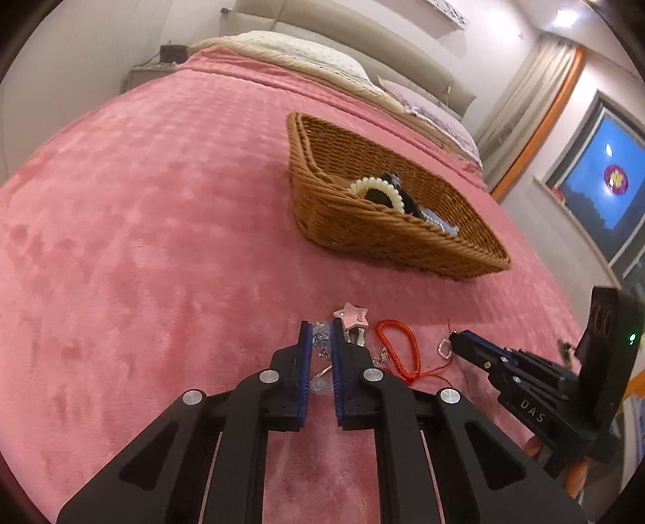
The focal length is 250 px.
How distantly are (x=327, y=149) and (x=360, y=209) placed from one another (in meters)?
0.17

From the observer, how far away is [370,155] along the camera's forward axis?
295 millimetres

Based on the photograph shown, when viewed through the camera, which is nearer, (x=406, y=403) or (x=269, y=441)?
(x=406, y=403)

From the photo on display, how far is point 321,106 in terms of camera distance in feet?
2.18

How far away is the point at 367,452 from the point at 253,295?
0.11m

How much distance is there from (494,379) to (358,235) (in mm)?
148

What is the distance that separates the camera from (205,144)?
0.24m

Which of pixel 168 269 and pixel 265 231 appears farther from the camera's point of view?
pixel 265 231

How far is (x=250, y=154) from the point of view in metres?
0.26

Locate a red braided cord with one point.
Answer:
(397, 351)

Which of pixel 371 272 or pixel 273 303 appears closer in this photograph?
pixel 273 303

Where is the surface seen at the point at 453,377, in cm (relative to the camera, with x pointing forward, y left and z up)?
(16.8, -10.7, -9.1)

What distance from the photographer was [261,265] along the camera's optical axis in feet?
0.54

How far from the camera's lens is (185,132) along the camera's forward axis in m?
0.24

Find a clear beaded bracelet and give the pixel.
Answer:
[321,331]

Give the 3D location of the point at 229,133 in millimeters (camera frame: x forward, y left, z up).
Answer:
(280, 123, 178)

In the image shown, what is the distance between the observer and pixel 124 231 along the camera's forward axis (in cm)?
12.7

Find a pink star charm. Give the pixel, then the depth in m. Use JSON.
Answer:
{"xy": [355, 315], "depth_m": 0.161}

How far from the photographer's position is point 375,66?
3.939ft

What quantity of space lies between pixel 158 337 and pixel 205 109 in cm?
37.8
